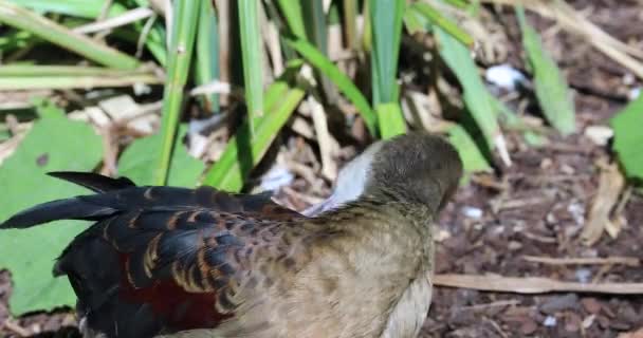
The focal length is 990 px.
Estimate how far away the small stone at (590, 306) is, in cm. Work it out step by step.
Opposite edges: (582, 305), (601, 305)
Actual size ≈ 6.0 cm
Size in pixels = 601 - 582 = 19 px
Depth = focal length · actual size / size in pixels = 990 · 6.0 / 19 = 312.6 cm
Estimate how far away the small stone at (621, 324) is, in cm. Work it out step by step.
Opposite edges: (610, 324), (632, 326)
Actual size ≈ 7.2 cm
Size in pixels = √((632 - 610)² + (326 - 324)²) = 22 px
Depth = focal length · actual size / size in pixels = 990 · 7.2 / 22 = 324.0 cm
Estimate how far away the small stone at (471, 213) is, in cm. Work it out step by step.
Opposite edges: (461, 210), (482, 214)
Actual size ≈ 7.6 cm
Size in pixels = √((482 - 461)² + (214 - 210)²) = 21 px
Depth = focal length · actual size / size in pixels = 990 · 7.6 / 21 = 358.3 cm
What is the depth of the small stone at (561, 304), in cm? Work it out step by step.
Opposite edges: (539, 308), (578, 298)
Actual size ≈ 13.0 cm
Size in pixels = √((578 - 539)² + (308 - 298)²) = 40 px
Depth = focal length · actual size / size in pixels = 990 · 13.0 / 40 = 321.8 cm
